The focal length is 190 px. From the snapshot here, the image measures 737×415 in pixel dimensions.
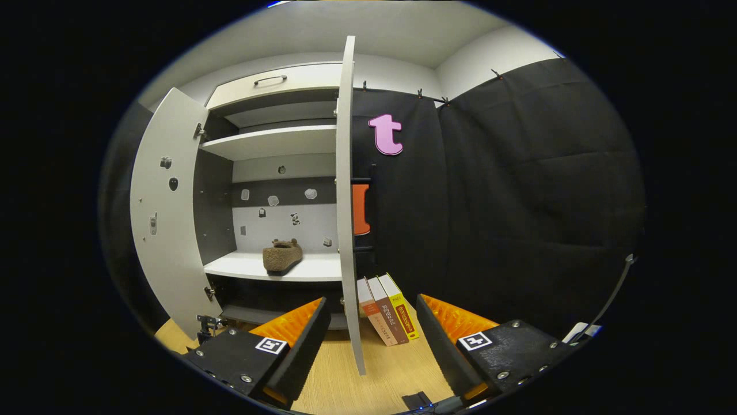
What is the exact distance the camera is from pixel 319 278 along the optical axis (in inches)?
18.70

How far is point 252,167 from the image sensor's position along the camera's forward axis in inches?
28.87

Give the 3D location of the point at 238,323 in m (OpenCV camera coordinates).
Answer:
(-0.565, 0.545, 0.504)

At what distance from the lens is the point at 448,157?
1102 mm

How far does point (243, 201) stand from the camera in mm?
732

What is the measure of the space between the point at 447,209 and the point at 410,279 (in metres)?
0.55

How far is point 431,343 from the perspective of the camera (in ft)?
0.29

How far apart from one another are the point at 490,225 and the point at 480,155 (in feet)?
1.50

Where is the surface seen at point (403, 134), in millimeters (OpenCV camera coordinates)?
(215, -550, 1050)

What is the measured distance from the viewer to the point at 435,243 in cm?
107.5

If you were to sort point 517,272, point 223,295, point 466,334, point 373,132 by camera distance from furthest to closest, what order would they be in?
point 373,132 > point 517,272 > point 223,295 > point 466,334

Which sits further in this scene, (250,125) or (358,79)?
(358,79)

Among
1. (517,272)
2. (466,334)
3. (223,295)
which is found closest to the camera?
(466,334)

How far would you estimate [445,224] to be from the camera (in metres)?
1.09

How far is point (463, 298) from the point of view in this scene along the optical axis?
3.113ft

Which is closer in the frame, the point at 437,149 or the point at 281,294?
the point at 281,294

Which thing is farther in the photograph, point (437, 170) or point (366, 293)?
point (437, 170)

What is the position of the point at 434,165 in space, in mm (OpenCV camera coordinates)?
(411, -335, 1075)

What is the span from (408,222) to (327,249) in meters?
0.49

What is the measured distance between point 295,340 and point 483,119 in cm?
125.9

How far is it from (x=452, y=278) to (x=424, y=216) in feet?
1.69

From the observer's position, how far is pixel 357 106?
0.98 meters

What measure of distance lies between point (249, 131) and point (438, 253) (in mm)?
1327
